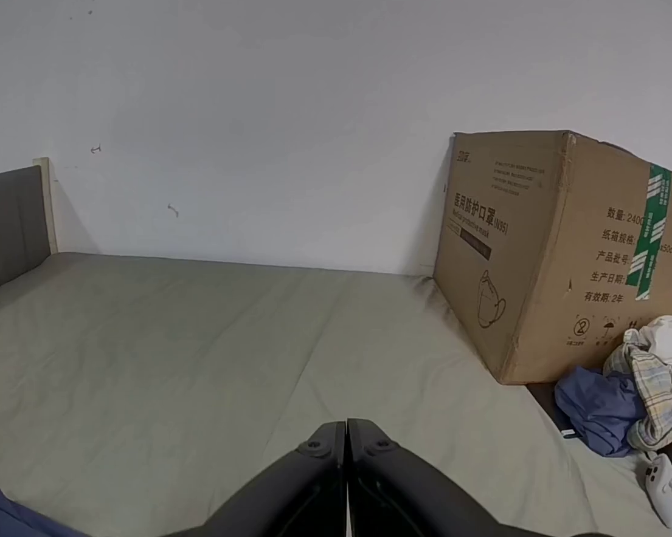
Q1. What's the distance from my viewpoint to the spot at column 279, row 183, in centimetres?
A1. 109.5

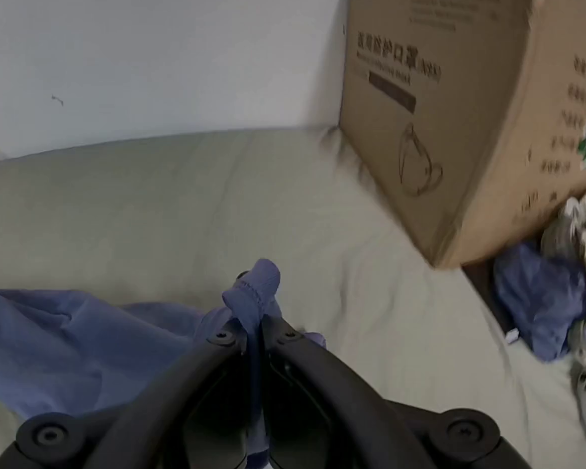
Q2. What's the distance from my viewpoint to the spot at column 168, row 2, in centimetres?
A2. 53.5

